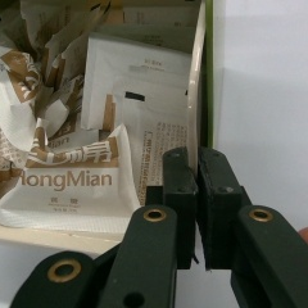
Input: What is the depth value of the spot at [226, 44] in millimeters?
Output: 269 millimeters
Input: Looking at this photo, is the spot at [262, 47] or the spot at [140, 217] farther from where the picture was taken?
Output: the spot at [262, 47]
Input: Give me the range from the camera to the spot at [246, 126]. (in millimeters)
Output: 206 millimeters
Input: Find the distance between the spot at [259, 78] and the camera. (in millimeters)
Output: 233 millimeters
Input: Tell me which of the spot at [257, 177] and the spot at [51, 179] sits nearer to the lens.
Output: the spot at [51, 179]
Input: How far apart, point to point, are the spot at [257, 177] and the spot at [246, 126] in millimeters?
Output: 45 millimeters
